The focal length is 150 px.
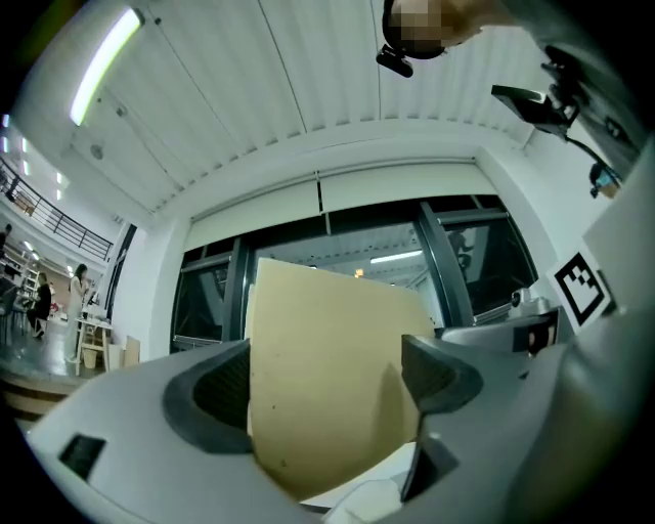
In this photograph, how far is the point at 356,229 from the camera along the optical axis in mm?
1404

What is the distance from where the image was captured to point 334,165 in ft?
4.17

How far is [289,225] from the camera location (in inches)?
61.63

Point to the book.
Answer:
[328,379]

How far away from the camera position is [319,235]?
57.33 inches

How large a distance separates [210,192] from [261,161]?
67.4 centimetres

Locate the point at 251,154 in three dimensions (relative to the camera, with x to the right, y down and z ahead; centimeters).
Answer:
(-77.9, -114.7, 130.2)

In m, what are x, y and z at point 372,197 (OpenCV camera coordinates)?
(0.357, -0.532, 1.127)

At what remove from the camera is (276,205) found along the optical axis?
1.32m

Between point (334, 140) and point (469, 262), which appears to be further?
point (334, 140)

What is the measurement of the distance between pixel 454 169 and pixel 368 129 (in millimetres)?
906

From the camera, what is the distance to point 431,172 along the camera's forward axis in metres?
1.12

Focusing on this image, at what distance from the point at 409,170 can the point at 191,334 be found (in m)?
2.56

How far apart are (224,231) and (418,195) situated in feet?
5.80

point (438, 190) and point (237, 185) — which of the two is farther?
point (237, 185)

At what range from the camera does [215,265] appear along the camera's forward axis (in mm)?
1305

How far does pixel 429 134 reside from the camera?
100.3cm

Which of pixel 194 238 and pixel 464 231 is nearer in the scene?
pixel 464 231
